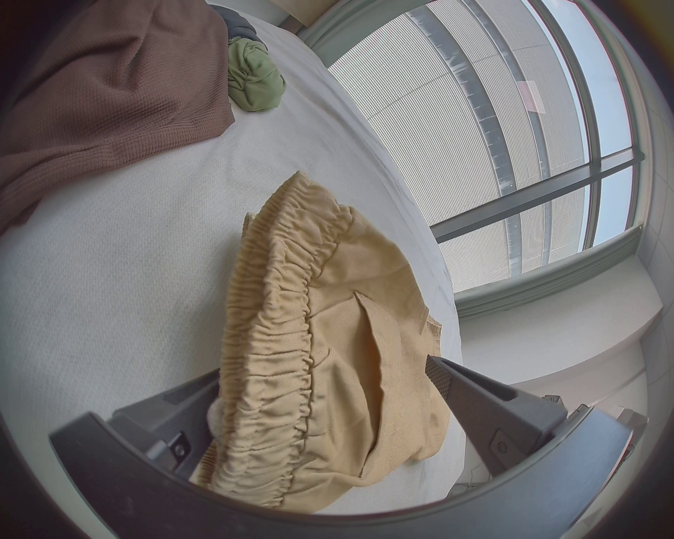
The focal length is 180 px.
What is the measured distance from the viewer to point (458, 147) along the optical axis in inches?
34.48

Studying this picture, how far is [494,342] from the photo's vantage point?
1396mm

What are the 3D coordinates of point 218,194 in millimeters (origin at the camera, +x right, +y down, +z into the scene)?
(-86, -55, 111)

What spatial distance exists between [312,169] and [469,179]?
1338 mm

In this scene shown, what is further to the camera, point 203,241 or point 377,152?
point 377,152

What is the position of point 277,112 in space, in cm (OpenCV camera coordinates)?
(-8.1, -21.5, 19.1)

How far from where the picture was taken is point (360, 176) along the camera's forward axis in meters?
0.329

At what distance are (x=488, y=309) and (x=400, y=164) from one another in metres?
1.623

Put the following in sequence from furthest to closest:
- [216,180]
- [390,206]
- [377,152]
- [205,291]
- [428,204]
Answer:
[428,204] > [377,152] > [390,206] > [216,180] > [205,291]

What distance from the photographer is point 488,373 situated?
1269 mm

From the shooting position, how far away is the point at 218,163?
0.116m

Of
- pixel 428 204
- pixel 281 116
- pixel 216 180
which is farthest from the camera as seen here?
pixel 428 204

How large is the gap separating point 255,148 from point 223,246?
0.113 m

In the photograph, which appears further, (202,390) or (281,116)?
(281,116)

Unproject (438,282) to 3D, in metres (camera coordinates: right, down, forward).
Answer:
(0.425, 0.050, 0.701)

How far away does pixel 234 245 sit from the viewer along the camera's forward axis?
0.373 ft

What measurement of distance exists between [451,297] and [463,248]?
52.2 centimetres

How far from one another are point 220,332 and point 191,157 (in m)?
0.125

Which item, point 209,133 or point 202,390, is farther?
point 209,133

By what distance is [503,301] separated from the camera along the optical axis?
1387mm

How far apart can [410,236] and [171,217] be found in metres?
0.520

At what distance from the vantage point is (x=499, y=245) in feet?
3.849

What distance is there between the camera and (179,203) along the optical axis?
0.288ft
